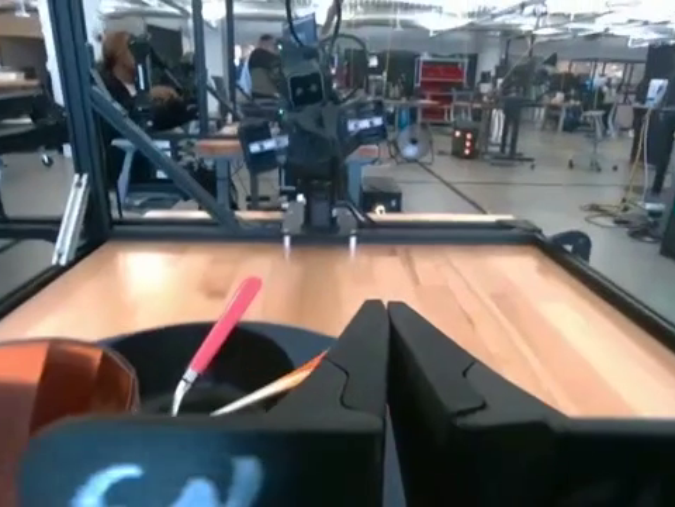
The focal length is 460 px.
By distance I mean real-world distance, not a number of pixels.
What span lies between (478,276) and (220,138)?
61.53 inches

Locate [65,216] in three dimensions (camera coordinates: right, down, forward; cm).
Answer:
(-39.5, -5.4, 66.4)

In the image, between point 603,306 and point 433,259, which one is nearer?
point 603,306

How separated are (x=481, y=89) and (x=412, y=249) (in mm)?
4387

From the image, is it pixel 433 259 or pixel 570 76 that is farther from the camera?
pixel 570 76

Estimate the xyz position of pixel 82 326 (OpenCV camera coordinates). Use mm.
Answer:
(-273, 77, 491)

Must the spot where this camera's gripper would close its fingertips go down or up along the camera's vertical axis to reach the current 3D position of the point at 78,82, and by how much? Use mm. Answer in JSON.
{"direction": "up", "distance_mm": 258}

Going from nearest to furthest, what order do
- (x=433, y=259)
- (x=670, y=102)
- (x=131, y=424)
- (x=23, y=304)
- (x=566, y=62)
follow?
(x=131, y=424)
(x=23, y=304)
(x=433, y=259)
(x=670, y=102)
(x=566, y=62)

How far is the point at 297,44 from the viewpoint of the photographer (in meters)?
0.574

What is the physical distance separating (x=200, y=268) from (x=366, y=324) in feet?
1.934

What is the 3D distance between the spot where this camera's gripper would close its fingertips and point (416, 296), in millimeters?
473

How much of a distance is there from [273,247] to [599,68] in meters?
4.951

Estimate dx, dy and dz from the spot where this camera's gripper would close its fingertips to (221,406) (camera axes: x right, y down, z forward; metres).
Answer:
(-0.104, 0.104, 0.256)

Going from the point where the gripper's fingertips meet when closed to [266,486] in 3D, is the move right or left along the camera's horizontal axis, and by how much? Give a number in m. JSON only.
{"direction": "left", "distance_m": 0.017}

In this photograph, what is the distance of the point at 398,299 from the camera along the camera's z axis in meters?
0.563

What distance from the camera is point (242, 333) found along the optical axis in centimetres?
38.5

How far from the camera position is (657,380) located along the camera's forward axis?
40.9cm

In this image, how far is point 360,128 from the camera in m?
0.587

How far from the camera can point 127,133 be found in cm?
68.4

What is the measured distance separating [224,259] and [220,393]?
32.3 centimetres

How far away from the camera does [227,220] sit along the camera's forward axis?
0.766 m

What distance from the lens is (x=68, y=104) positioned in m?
0.649

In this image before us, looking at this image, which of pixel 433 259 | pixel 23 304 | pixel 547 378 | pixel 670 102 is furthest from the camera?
pixel 670 102

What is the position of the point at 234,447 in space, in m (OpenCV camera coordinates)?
(-0.008, 0.015, 0.035)

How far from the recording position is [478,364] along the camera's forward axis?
7.4cm

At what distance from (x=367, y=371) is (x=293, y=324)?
44.1 cm

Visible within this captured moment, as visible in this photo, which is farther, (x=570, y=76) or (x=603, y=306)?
(x=570, y=76)
